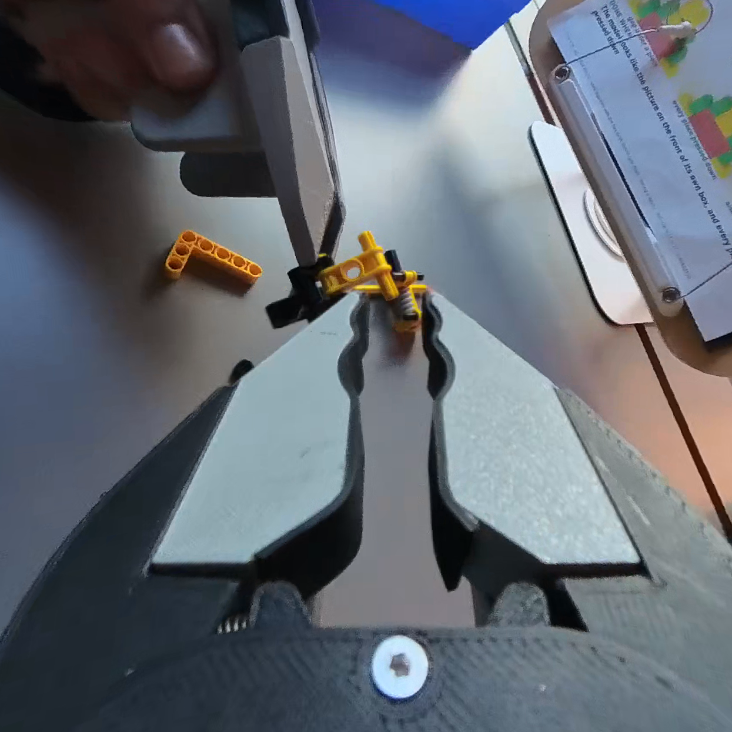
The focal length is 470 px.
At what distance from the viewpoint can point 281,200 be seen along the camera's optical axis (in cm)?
14.3

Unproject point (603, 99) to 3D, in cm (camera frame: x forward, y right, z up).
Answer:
(34.5, 18.6, 20.9)

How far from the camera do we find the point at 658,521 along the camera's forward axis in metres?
0.07

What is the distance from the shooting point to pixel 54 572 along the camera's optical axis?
0.07 meters

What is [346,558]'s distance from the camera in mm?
77

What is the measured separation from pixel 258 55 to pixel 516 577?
0.15 metres

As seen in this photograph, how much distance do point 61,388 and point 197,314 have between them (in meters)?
0.06

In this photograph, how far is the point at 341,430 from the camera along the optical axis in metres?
0.09

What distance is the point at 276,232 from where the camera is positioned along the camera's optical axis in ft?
0.83

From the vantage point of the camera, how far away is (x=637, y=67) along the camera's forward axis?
13.28 inches

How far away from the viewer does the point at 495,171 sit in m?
0.39

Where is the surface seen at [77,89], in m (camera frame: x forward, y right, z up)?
(0.179, -0.106, 0.104)

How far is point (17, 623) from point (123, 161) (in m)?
0.21

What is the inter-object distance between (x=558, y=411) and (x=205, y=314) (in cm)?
17.3

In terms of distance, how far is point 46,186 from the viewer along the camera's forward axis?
0.657 ft

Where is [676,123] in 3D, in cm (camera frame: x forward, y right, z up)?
(33.0, 23.4, 18.3)

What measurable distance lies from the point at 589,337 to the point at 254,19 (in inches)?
13.77
